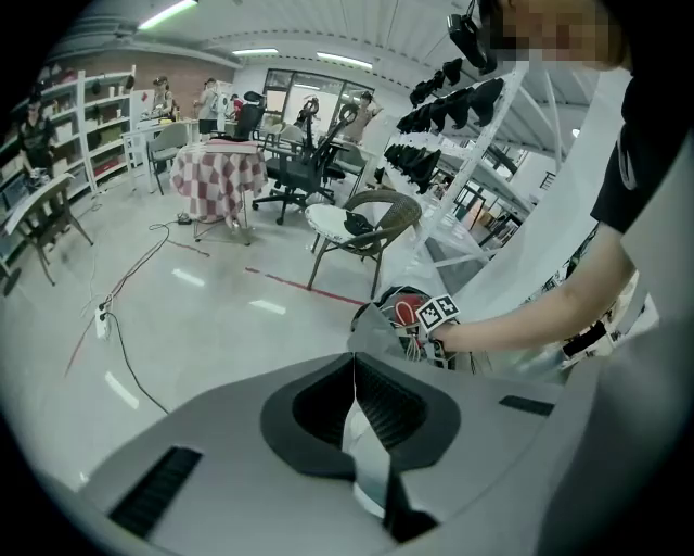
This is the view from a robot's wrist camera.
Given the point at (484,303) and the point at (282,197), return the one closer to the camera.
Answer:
The point at (484,303)
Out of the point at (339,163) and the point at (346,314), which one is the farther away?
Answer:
The point at (339,163)
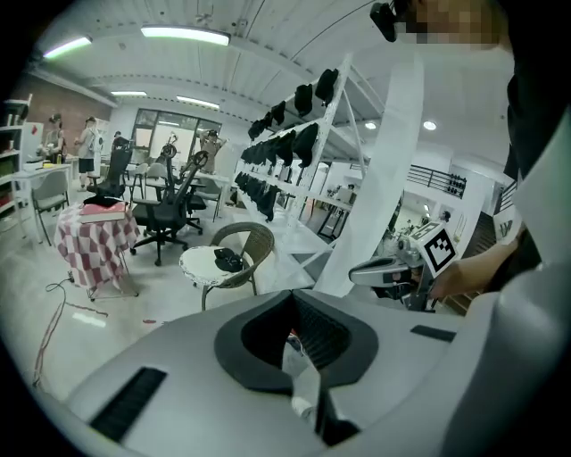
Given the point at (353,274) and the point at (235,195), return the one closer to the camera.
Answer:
The point at (353,274)
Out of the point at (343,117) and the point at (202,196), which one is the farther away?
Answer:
The point at (202,196)
